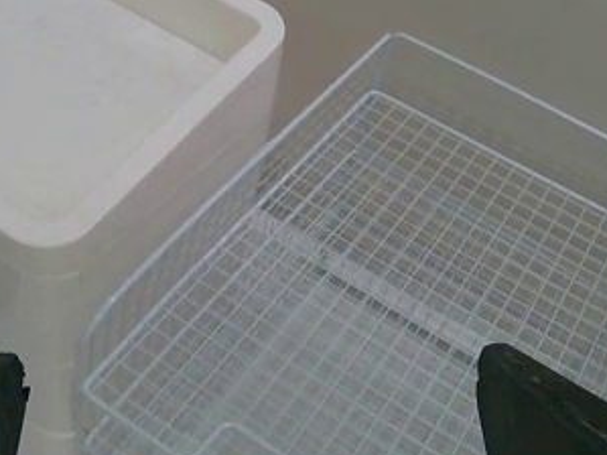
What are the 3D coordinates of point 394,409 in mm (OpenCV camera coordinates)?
(70, 140, 614)

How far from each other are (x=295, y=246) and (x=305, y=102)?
124 millimetres

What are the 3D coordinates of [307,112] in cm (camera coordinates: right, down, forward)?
(0.2, -6.3, 44.6)

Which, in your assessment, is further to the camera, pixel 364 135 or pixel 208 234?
pixel 364 135

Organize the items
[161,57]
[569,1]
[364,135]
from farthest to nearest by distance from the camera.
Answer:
[364,135] → [569,1] → [161,57]

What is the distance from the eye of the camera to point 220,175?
1.486ft

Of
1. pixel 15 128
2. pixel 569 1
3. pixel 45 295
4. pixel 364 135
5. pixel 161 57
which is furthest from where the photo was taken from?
pixel 364 135

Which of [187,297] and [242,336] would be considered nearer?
[187,297]

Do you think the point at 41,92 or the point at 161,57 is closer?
the point at 41,92

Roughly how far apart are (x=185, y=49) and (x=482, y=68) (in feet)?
0.694

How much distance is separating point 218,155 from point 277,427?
0.240 metres

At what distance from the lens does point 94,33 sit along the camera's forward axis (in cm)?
46.3

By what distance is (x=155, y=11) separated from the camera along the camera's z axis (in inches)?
18.64

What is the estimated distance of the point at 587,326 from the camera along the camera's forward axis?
0.588m

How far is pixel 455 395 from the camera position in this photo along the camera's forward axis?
2.070 ft

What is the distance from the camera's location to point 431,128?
562 mm

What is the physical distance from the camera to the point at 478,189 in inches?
22.76

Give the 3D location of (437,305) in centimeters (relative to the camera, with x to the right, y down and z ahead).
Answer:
(11.2, 6.6, 67.6)

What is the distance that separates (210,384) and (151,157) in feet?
0.869

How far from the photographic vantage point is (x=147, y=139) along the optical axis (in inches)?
15.23

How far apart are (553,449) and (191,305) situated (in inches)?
13.40

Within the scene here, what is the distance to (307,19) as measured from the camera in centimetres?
61.3

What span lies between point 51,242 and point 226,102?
0.119 meters
